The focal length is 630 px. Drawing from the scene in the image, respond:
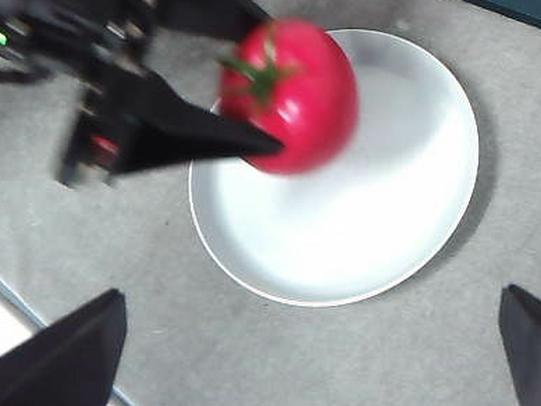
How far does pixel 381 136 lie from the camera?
1.287ft

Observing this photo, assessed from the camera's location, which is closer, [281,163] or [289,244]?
[281,163]

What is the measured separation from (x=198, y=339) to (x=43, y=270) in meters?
0.13

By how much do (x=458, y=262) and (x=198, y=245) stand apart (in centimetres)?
16.7

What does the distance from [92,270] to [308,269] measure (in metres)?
0.15

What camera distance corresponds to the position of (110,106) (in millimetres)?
258

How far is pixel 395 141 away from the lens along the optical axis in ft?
1.27

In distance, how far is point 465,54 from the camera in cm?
39.4

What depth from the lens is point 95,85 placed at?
0.26 m

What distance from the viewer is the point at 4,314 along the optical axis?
45.1 centimetres

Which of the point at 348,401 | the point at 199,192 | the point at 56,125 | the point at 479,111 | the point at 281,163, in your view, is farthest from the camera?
the point at 56,125

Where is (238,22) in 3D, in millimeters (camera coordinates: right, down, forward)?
(-17, -93, 320)

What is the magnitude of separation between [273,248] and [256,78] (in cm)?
13.3

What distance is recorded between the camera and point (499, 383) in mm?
326

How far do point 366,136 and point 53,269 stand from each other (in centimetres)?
23.5

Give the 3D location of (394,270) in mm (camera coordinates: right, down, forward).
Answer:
(70, 38, 355)

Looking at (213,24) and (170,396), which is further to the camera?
(170,396)

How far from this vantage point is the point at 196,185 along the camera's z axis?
41.5 cm

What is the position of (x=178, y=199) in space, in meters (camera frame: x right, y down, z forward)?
(-0.063, -0.003, 0.436)

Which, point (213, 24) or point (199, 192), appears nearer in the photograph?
point (213, 24)

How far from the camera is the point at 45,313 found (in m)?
0.44

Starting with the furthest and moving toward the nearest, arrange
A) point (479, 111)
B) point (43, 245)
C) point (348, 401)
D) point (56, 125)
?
point (56, 125) > point (43, 245) > point (479, 111) > point (348, 401)

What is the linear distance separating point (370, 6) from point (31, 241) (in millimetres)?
296
